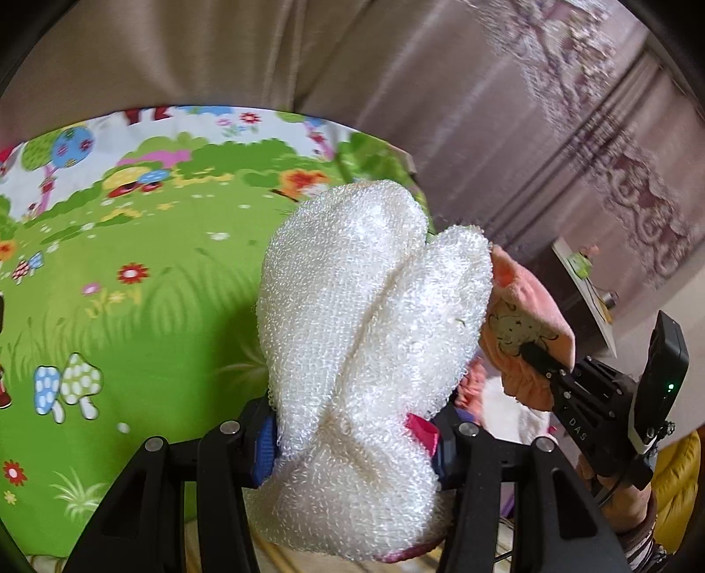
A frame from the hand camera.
[request] how far away is the pink mitten near <525, 326> from the camera in this shot
Report lengths in mm.
[reply] 183
[request] The green cartoon play mat near <132, 273> nearer to the lens than pixel <471, 266>?
[reply] Nope.
[request] Please estimate how far pixel <344, 356> lies from the green cartoon play mat near <132, 273>. Report lengths in mm.
[reply] 294
[request] Between the pink mitten near <525, 326> and pixel <153, 273>, how far is it? Report lengths in mm.
[reply] 377
[request] Taking depth into account, what's the distance between pixel <566, 186> and pixel <251, 235>? Report lengths in mm.
[reply] 1747
[request] Which one is farther, camera-wise: pixel <344, 356> or pixel <566, 186>?
[reply] pixel <566, 186>
[request] Does the camera see pixel <402, 106> at a greater distance than pixel <503, 235>?
[reply] Nope.
[request] Is the distance from the camera to pixel <153, 273> smaller than the distance from the camera to pixel <251, 235>?
[reply] Yep.
